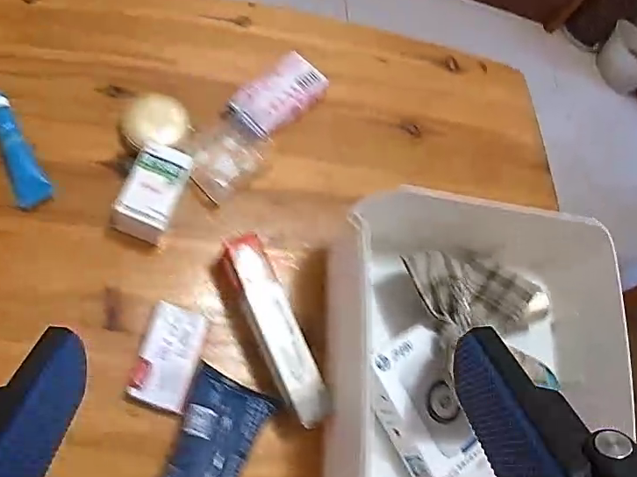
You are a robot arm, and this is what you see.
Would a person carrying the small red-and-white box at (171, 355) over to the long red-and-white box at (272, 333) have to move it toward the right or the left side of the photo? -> right
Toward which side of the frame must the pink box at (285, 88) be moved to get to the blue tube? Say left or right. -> left
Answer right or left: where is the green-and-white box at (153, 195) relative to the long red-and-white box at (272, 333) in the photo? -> left
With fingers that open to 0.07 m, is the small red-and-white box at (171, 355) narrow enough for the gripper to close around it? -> yes
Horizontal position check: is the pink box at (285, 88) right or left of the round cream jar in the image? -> right
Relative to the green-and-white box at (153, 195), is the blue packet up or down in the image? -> down
